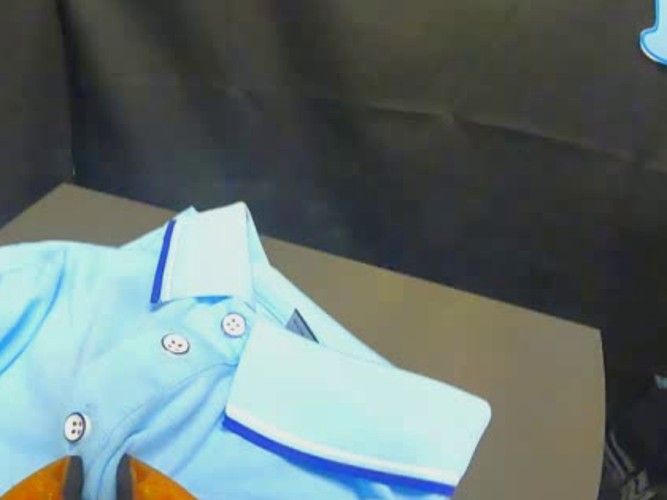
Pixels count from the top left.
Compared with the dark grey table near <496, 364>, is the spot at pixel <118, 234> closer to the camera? no
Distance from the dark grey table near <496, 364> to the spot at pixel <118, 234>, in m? 0.253 m
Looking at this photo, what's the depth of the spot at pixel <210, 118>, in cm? 75.5 cm
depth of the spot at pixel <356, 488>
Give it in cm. 17.0 cm
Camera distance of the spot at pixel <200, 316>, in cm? 21.0 cm
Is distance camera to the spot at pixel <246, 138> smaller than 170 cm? yes
